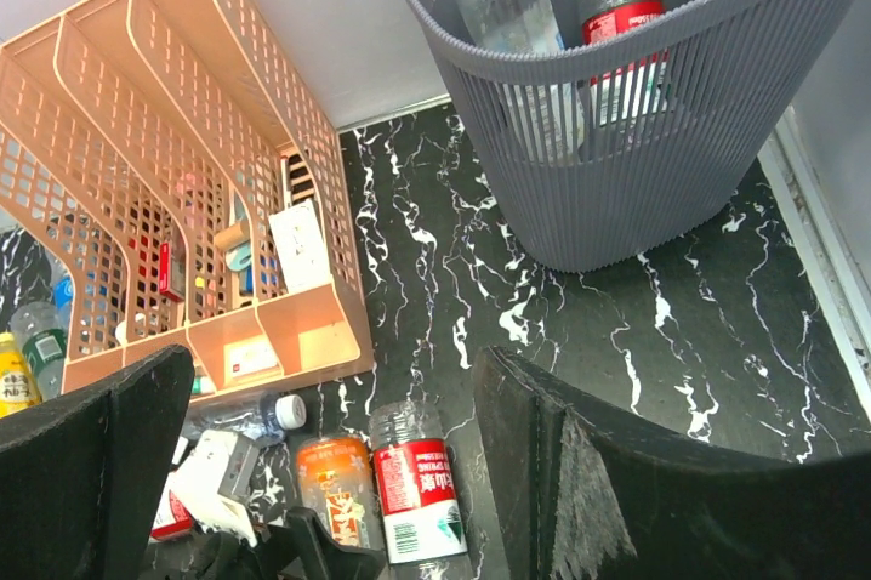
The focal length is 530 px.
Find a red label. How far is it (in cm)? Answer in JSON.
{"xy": [414, 471], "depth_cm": 42.5}
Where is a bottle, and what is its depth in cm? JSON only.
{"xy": [10, 394], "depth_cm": 64.1}
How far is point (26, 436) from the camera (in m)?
0.079
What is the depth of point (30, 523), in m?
0.074
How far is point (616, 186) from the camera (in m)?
0.357
